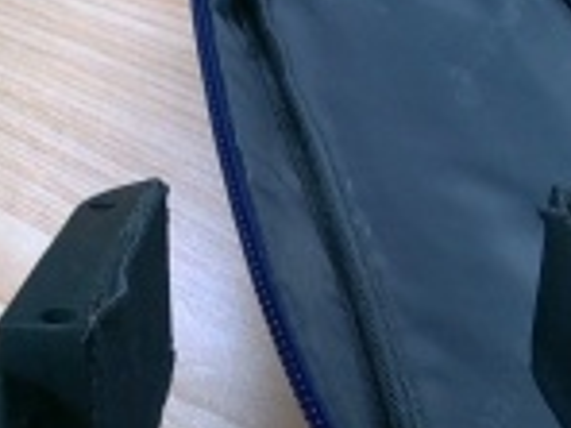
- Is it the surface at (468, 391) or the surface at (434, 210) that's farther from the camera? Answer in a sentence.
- Between the surface at (468, 391) and the surface at (434, 210), the greater distance from the camera belongs to the surface at (434, 210).
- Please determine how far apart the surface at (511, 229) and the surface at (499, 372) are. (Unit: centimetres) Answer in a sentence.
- The direct distance between the surface at (511, 229) and the surface at (499, 372) works out to 3.5 centimeters.
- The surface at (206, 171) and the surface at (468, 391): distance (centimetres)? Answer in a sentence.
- As the crow flies, the surface at (206, 171) to the surface at (468, 391) is 8.2 centimeters.
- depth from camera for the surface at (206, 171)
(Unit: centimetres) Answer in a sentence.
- The estimated depth of the surface at (206, 171) from the camera is 20.5 centimeters.
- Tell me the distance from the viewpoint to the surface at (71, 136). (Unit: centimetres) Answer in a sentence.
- The surface at (71, 136) is at a depth of 21.4 centimeters.
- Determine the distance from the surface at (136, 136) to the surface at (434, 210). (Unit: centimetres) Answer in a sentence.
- The surface at (136, 136) and the surface at (434, 210) are 7.7 centimeters apart.
